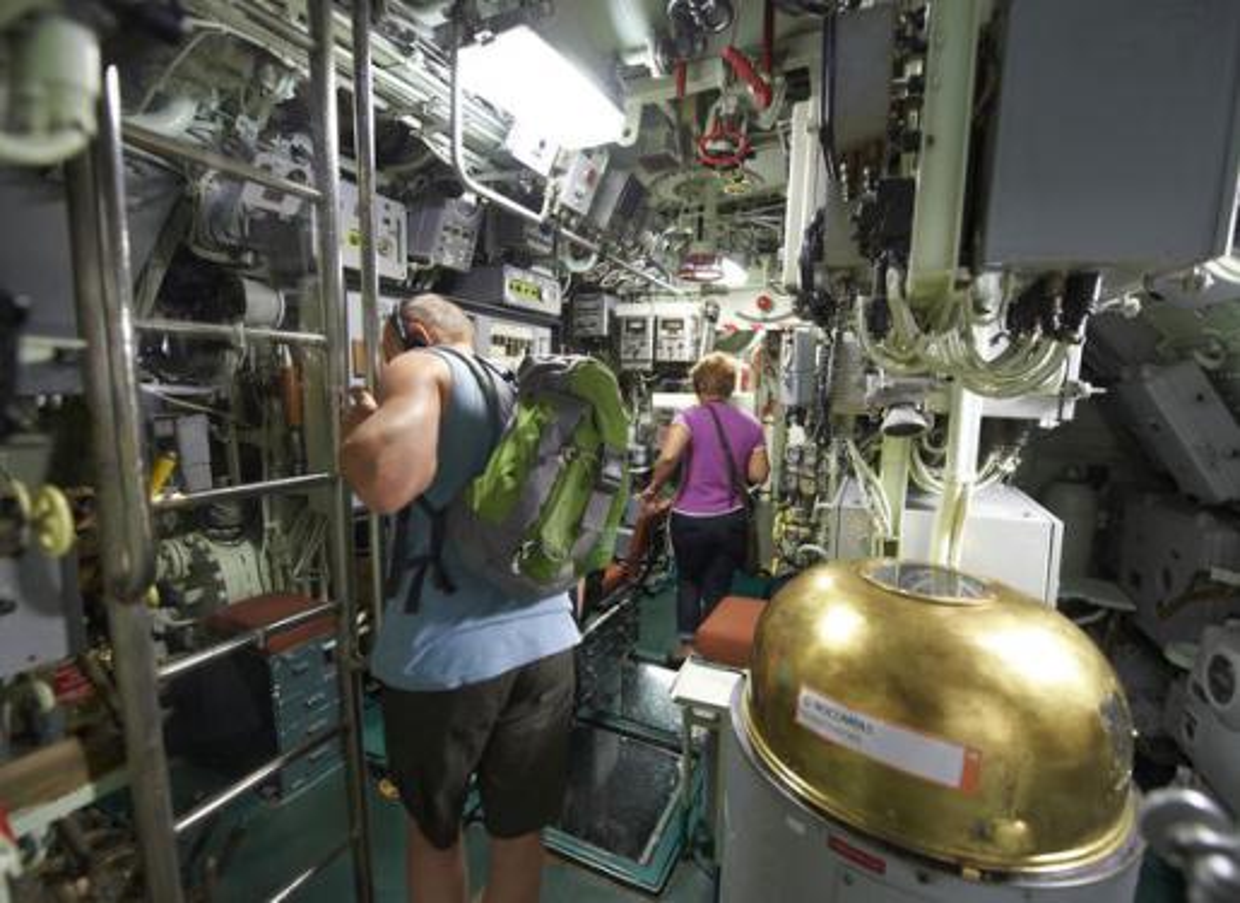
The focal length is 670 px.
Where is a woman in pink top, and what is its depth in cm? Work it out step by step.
Pixel: (709, 492)
Edges: (682, 658), (721, 355)
Size in the image = sqrt((721 - 682)**2 + (658 - 355)**2) = 305 px
Physical size ~ 135.8 cm
Distance = focal length * physical size / size in the image = 670 * 135.8 / 305 = 298.3 cm
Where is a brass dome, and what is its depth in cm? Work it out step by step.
Pixel: (945, 716)
Edges: (757, 634), (1132, 807)
Size in the image = sqrt((1132 - 757)**2 + (807 - 634)**2) = 413 px
Physical size ~ 61.8 cm
Distance = focal length * physical size / size in the image = 670 * 61.8 / 413 = 100.3 cm
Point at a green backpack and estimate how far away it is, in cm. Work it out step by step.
Pixel: (540, 480)
Edges: (502, 588), (586, 357)
Size in the image = sqrt((586 - 502)**2 + (588 - 357)**2) = 246 px
Physical size ~ 50.2 cm
Distance = focal length * physical size / size in the image = 670 * 50.2 / 246 = 136.7 cm
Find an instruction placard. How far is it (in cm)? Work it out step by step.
Pixel: (889, 742)
Edges: (798, 706), (978, 776)
Size in the image = sqrt((978 - 798)**2 + (776 - 706)**2) = 193 px
Physical size ~ 28.5 cm
Distance = focal length * physical size / size in the image = 670 * 28.5 / 193 = 98.9 cm
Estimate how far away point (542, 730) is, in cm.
146.6
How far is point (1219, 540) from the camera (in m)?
2.383
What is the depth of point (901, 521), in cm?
195.2
